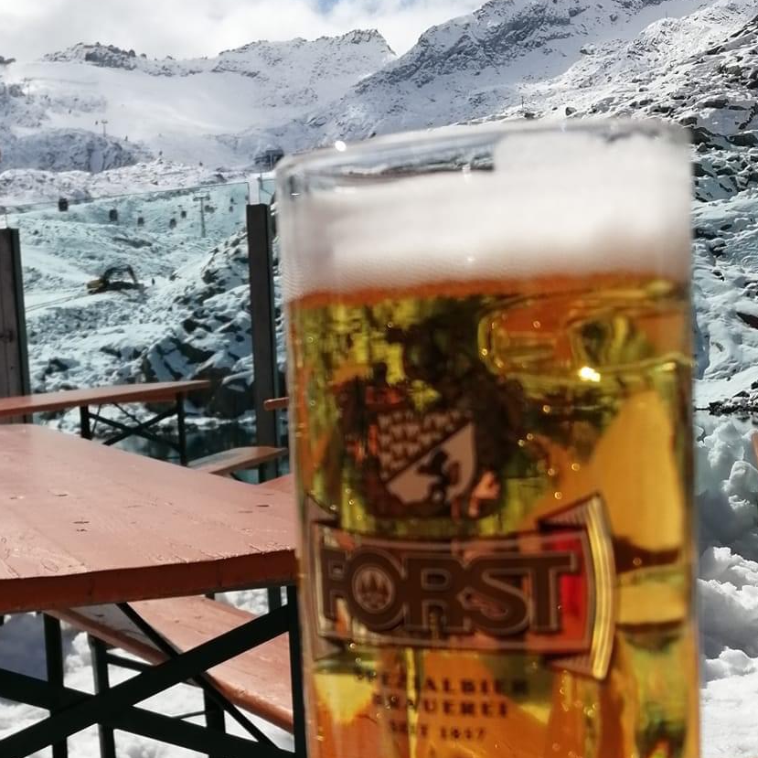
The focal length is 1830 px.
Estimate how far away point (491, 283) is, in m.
0.31
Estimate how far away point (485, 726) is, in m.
0.31
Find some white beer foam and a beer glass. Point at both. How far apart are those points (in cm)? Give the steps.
White beer foam: at (498, 216), depth ≈ 30.9 cm
Beer glass: at (507, 719), depth ≈ 30.9 cm
Gap in the image plane ≈ 8.5 cm
Depth gap = 30.9 - 30.9 = 0.0 cm
Straight-line distance = √(gap in the image plane² + depth gap²) = √(8.5² + 0.0²) = 8.5 cm
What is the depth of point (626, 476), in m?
0.31
